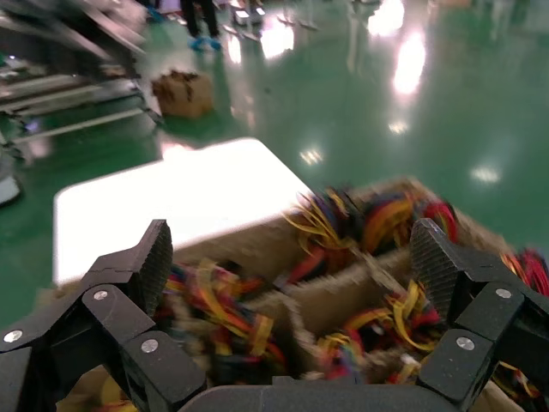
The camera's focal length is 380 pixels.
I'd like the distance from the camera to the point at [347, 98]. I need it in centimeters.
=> I'd estimate 235.7 cm.
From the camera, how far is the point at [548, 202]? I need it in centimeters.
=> That's 141.7 cm.
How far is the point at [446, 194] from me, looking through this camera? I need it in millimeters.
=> About 1525 mm.
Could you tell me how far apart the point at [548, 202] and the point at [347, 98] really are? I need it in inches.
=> I'd say 50.5 in.
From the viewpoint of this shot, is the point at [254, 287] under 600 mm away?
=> yes
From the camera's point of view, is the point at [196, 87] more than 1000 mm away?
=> yes
